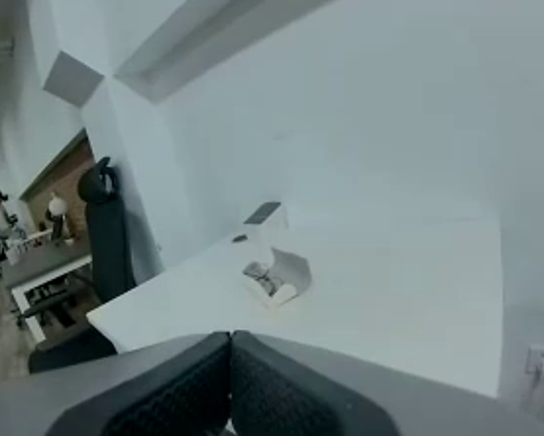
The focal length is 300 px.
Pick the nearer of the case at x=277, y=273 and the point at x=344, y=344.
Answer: The point at x=344, y=344 is closer to the camera.
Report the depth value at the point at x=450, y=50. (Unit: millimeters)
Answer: It's roughly 469 mm from the lens.
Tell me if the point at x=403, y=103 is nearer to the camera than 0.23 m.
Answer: no
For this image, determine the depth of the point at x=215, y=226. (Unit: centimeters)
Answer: Somewhere near 110.4 cm.
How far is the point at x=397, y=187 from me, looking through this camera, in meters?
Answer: It's about 0.647 m away.
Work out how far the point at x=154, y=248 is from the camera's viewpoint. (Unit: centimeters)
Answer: Close to 109.2 cm.
